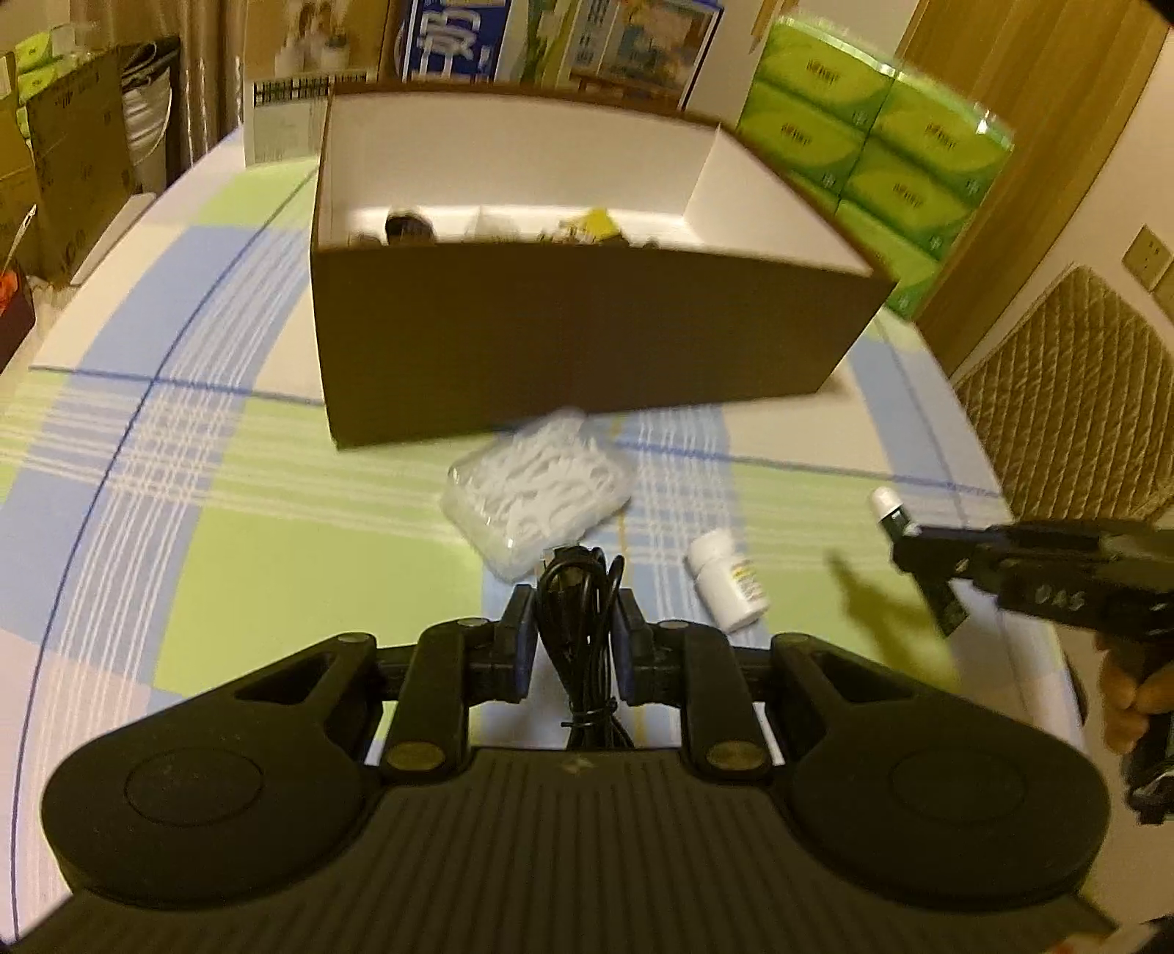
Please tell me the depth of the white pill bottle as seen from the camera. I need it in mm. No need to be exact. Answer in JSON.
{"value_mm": 243}
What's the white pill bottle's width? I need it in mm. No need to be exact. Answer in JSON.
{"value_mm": 29}
